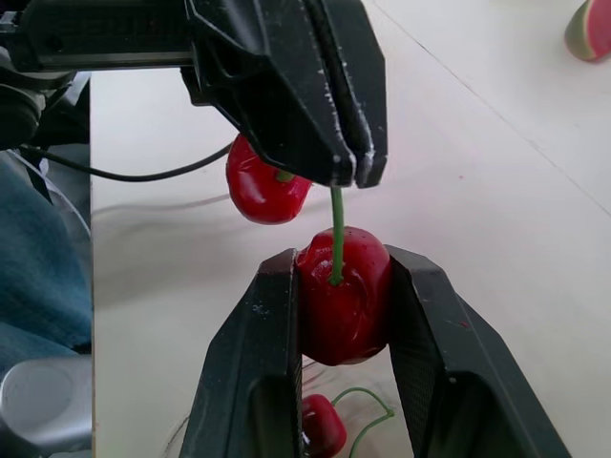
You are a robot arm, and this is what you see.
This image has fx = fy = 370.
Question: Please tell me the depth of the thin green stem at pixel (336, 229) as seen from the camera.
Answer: 3 inches

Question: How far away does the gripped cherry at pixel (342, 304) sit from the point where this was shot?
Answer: 3 inches

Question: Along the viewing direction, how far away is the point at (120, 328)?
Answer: 10 inches

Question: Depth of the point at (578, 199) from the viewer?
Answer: 12 inches

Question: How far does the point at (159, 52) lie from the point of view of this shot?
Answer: 4 inches

